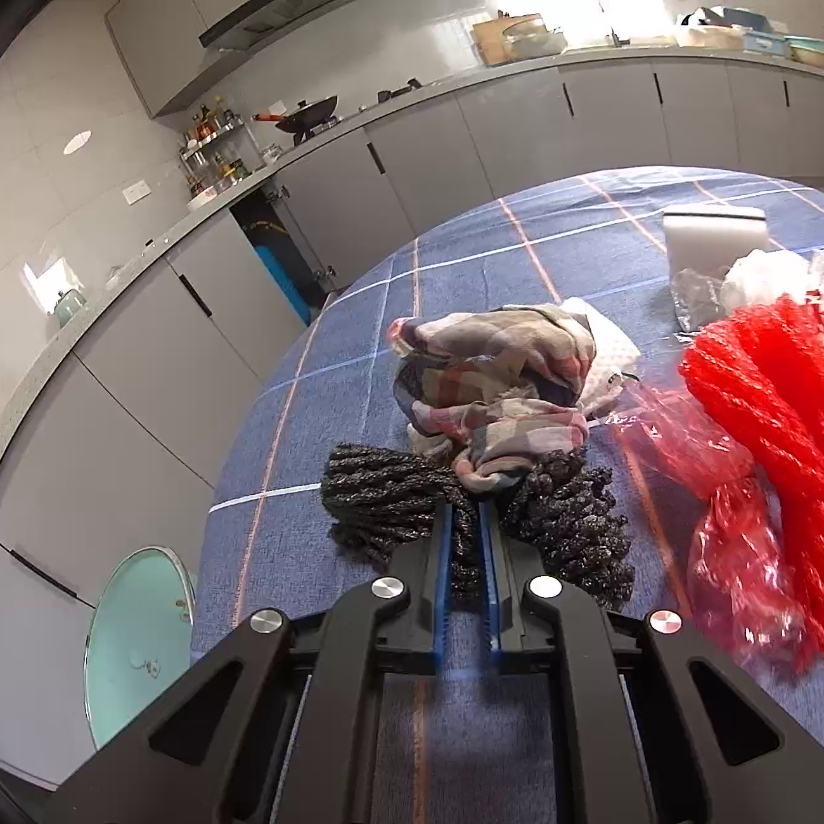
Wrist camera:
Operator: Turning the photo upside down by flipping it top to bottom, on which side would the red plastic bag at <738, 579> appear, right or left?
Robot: right
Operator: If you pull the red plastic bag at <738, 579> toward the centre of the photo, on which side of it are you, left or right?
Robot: left
